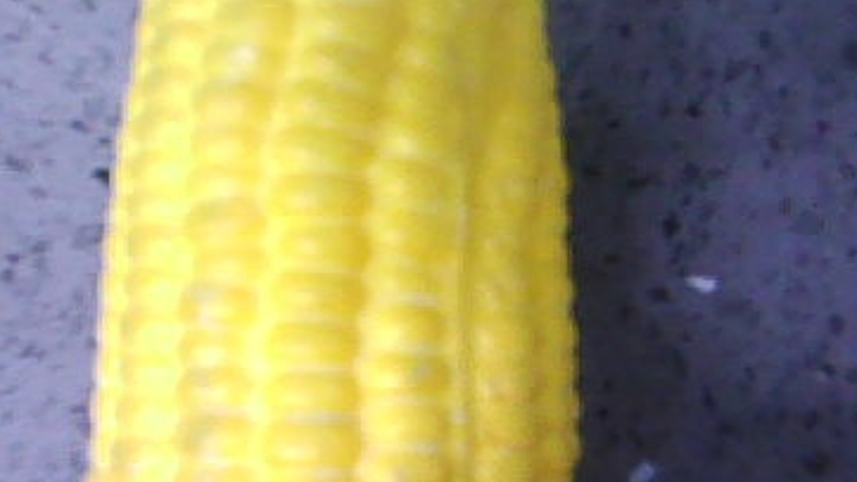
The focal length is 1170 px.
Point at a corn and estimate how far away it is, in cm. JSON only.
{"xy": [335, 442], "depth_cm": 9.3}
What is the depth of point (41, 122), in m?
0.159
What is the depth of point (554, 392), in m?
0.106
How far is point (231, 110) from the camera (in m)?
0.100
